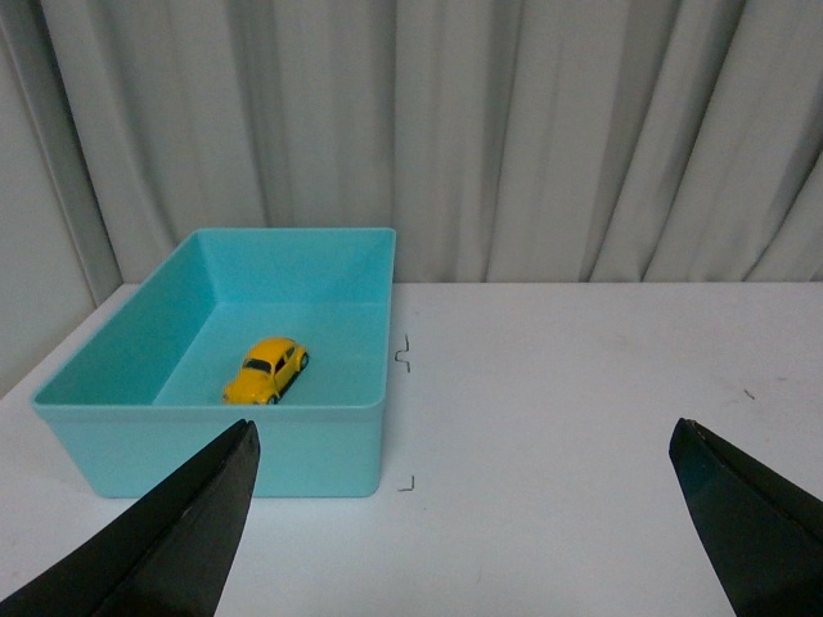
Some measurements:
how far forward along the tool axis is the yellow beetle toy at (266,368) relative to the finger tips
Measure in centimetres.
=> I'd say 29.7 cm.
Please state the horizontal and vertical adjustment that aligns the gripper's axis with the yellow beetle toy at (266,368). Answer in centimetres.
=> To line the gripper up with the yellow beetle toy at (266,368) in its own frame, it should move 13.7 cm to the left and 20.1 cm down.
